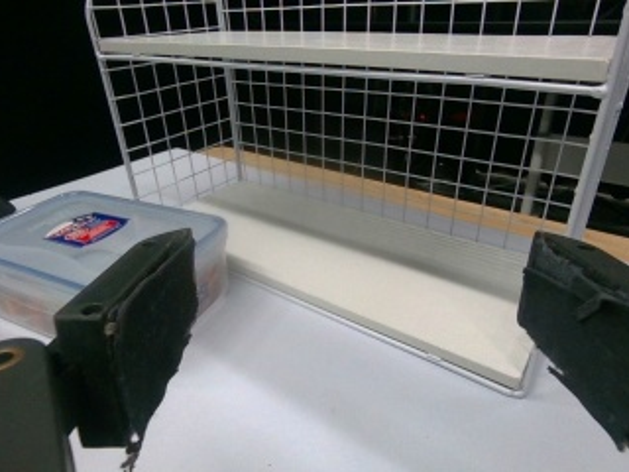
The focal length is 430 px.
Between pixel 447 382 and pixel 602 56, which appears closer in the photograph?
pixel 602 56

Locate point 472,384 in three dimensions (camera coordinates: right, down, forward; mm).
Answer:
(104, 98, 280)

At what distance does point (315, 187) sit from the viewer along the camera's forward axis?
563 millimetres

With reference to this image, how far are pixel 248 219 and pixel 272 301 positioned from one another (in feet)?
0.446

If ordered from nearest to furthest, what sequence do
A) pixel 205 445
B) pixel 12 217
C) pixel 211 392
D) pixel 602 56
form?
pixel 602 56, pixel 205 445, pixel 211 392, pixel 12 217

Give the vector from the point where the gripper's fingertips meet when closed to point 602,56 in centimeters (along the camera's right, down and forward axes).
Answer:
(11.9, -8.7, 7.6)

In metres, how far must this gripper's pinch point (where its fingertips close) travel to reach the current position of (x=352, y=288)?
0.246

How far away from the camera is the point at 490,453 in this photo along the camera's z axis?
9.36 inches

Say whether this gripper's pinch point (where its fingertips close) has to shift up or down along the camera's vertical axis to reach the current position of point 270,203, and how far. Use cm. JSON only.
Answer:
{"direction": "up", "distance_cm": 4.5}

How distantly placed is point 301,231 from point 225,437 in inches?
9.13

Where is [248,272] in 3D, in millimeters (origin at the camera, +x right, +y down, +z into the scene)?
(-60, 33, 389)

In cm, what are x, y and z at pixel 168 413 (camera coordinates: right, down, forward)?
(-9.2, 11.1, 26.7)

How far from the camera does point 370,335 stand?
12.74 inches

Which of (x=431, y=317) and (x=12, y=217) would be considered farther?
(x=12, y=217)

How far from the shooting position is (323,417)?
261 millimetres

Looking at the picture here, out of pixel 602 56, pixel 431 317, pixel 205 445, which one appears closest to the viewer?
pixel 602 56

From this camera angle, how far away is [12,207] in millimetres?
398

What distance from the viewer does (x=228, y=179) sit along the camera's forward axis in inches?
23.60

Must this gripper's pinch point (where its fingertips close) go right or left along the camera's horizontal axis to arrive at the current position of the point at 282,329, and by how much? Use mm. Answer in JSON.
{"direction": "left", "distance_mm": 34}

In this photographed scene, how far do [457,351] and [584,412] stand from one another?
0.264ft

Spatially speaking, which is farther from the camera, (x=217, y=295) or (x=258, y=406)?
(x=217, y=295)

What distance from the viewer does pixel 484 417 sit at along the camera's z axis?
0.847 ft

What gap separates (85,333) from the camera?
63 millimetres

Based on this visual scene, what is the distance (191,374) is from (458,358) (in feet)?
0.598

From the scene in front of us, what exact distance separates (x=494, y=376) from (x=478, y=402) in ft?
0.066

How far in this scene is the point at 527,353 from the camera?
282 millimetres

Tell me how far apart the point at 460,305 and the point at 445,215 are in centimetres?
18.8
